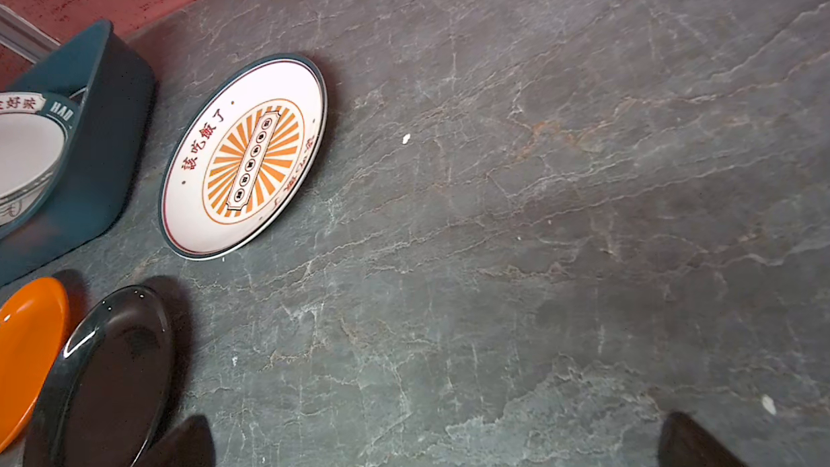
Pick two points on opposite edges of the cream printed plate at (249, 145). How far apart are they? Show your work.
Actual size ≈ 17.8 cm
Opposite edges: (176, 250), (312, 62)
Size in pixels = √((312 - 176)² + (250 - 62)²) = 232 px
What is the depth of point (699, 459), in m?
0.08
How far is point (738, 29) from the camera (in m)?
0.24
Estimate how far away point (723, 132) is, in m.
0.22
